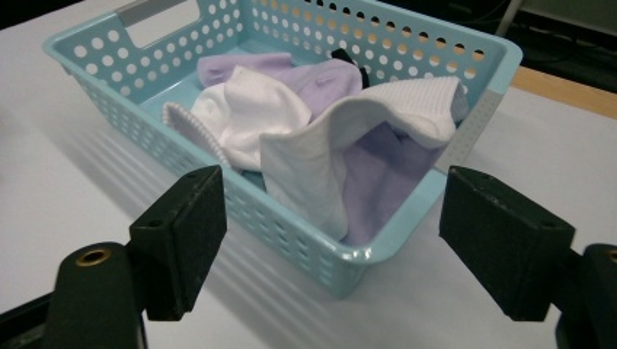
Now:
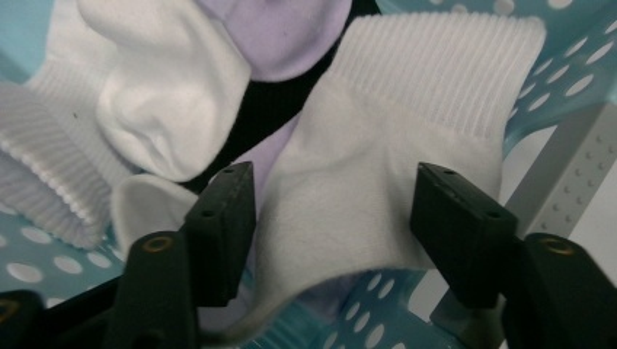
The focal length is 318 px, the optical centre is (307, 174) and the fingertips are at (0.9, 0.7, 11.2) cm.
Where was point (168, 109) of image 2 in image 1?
[260, 138]
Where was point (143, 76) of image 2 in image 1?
[245, 127]
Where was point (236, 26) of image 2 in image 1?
[302, 97]
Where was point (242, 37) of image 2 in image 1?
[305, 101]
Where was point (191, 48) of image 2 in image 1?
[279, 104]
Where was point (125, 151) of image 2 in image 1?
[236, 159]
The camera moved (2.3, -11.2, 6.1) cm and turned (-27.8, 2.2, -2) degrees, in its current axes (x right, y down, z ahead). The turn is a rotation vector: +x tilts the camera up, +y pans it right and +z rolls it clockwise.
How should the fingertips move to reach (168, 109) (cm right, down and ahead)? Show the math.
Same point in image 1: (260, 138)
Lens distortion: small
With the camera's turn undone = (260, 138) rotated by (27.8, -2.2, 2) degrees = (241, -46)
Parallax in y = -46 - 109 = -155 px
Pixels from centre = -46 - 174 = -220 px
Depth = (focal length * move down - pixels from centre * move ahead) / parallax = (318 * (-11.2) - (-220) * 6.1) / (-155) = (-3561.6 - (-1342)) / (-155) = -2219.6 / (-155) = 14.3 cm
Right of the camera = (x - centre x) * depth / focal length = (168 - 307) * 14.3 / 318 = -6.3 cm
Down from the camera = (y - centre y) * depth / focal length = (109 - 174) * 14.3 / 318 = -2.9 cm
From the fingertips = (right, down, depth) - fingertips = (-6.3, -2.9, 14.3) - (0.9, 0.7, 11.2) = (-7.2, -3.6, 3.1) cm
If I closed now, would that point be between the fingertips? no
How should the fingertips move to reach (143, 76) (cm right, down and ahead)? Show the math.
Same point in image 1: (245, 127)
Lens distortion: small
With the camera's turn undone = (245, 127) rotated by (27.8, -2.2, 2) degrees = (221, -64)
Parallax in y = -64 - 76 = -140 px
Pixels from centre = -64 - 174 = -238 px
Depth = (focal length * move down - pixels from centre * move ahead) / parallax = (318 * (-11.2) - (-238) * 6.1) / (-140) = (-3561.6 - (-1451.8)) / (-140) = -2109.8 / (-140) = 15.1 cm
Right of the camera = (x - centre x) * depth / focal length = (143 - 307) * 15.1 / 318 = -7.8 cm
Down from the camera = (y - centre y) * depth / focal length = (76 - 174) * 15.1 / 318 = -4.7 cm
From the fingertips = (right, down, depth) - fingertips = (-7.8, -4.7, 15.1) - (0.9, 0.7, 11.2) = (-8.7, -5.4, 3.9) cm
If I closed now, would that point be between the fingertips? no
